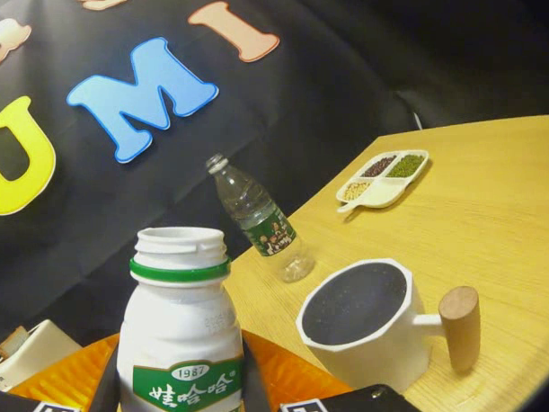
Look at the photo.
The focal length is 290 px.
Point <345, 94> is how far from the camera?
96.3 centimetres.
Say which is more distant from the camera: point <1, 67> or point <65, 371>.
Point <1, 67>.
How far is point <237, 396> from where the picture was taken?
10.3 centimetres.
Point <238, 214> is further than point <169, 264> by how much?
28.0 centimetres.
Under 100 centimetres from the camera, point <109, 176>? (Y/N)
Y.
